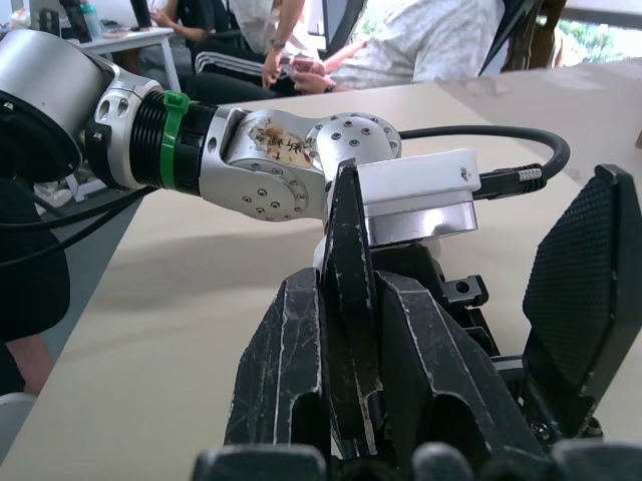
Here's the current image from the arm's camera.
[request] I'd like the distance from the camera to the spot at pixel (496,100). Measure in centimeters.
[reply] about 55.1 cm
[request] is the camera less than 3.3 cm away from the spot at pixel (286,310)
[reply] no
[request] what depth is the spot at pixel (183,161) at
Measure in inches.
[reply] about 8.9 in
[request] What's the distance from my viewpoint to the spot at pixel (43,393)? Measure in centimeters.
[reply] about 19.5 cm
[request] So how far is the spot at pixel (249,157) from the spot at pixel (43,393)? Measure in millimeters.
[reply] about 160 mm
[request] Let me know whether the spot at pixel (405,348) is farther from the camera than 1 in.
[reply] yes
